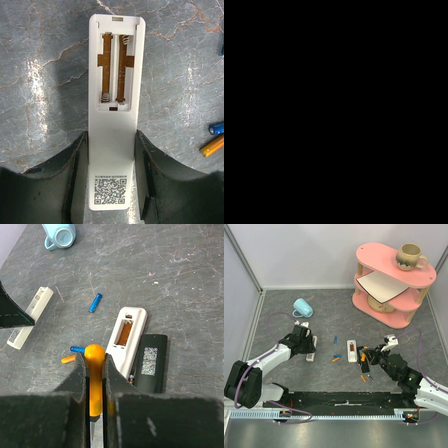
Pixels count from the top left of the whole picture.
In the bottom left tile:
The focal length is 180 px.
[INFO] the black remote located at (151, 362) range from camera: 264 mm
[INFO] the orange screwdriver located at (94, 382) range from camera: 136 mm
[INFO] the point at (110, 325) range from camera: 337 mm
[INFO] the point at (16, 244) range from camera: 671 mm
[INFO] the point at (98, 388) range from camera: 141 mm
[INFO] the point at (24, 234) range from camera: 673 mm
